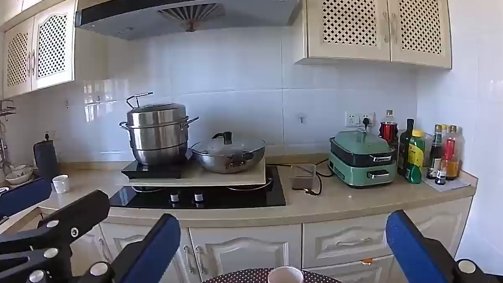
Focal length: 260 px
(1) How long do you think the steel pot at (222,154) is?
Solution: 291 mm
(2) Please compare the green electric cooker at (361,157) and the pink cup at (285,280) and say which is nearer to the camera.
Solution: the pink cup
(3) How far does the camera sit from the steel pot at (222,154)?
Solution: 953 mm
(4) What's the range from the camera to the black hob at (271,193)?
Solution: 1018 mm
